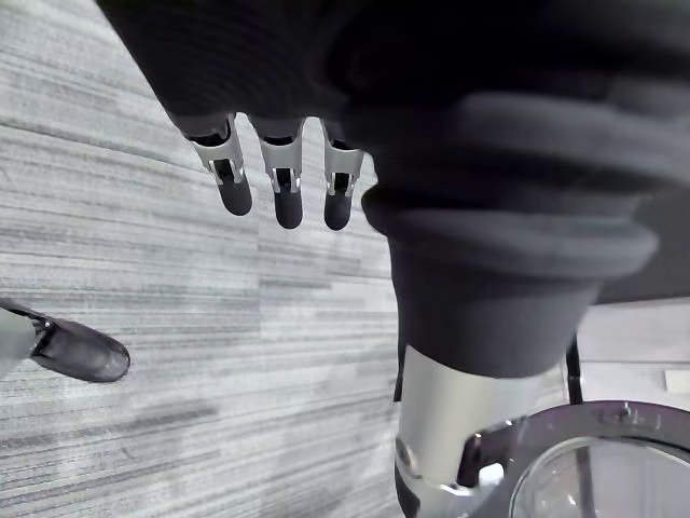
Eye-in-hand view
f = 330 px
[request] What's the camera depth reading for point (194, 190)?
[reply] 22.3 inches.
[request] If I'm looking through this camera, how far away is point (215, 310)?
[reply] 22.1 inches.
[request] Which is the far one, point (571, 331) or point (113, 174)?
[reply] Point (113, 174).
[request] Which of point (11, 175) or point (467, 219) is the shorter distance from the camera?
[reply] Point (467, 219).
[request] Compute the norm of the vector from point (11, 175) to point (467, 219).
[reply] 24.4 inches.
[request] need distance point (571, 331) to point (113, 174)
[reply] 24.3 inches.
